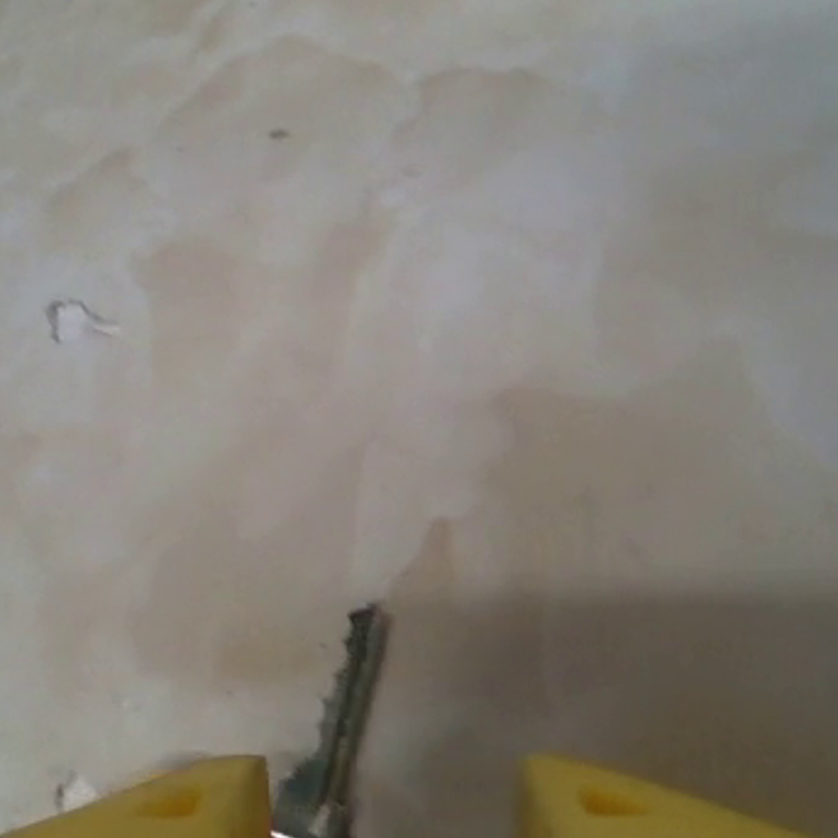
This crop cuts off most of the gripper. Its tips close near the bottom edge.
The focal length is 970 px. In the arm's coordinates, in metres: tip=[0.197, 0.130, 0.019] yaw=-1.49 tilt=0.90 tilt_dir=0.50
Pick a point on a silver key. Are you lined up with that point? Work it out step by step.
Silver key: at (326, 819)
Spot straight below the gripper: (443, 799)
Gap right in the picture ≈ -0.014 m
Gap up in the picture ≈ -0.002 m
Picture right, in the arm's axes = (cos(yaw), sin(yaw)) = (cos(-1.49), sin(-1.49)) = (0.081, -0.997)
Picture up, in the arm's axes = (-sin(yaw), cos(yaw)) = (0.997, 0.081)
Move = gap right × picture right + gap up × picture up = -0.014 × (0.081, -0.997) + (-0.002) × (0.997, 0.081) = (-0.003, 0.014) m
New position = tip + move = (0.197, 0.130) + (-0.003, 0.014) = (0.194, 0.144) m
Length of the move = √((-0.003)² + 0.014²) = 0.014 m
Lined up (within 0.02 m)? 0.014 < 0.02, so yes
